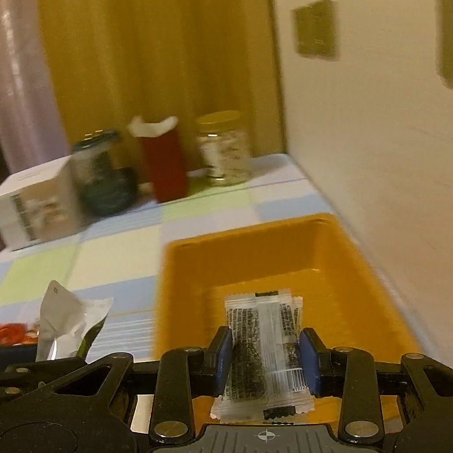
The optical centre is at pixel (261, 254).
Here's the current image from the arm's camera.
**Question:** Report the vector from the camera to the gold-lidded jar as three numbers in inches, with axes x forward, y right, z up.
**Answer:** (24.2, -3.1, 8.1)

